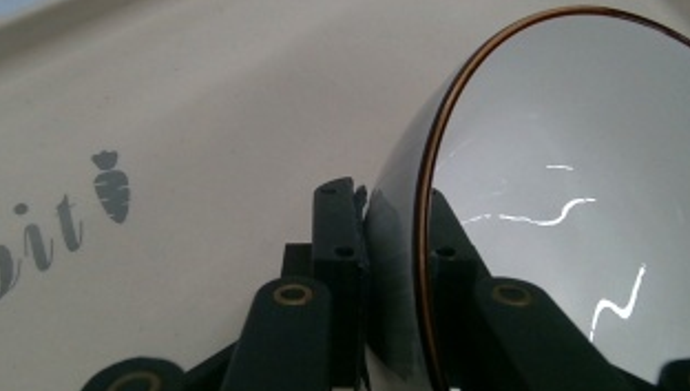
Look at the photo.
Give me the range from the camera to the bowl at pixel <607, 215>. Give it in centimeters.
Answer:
~12.1 cm
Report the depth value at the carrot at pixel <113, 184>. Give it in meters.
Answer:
~0.124 m
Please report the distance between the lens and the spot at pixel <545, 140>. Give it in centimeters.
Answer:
~11.5 cm
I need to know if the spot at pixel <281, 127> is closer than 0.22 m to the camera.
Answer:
yes
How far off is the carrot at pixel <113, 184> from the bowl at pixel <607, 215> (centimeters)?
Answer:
~12.6 cm
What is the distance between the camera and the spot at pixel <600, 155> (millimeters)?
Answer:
~115 mm
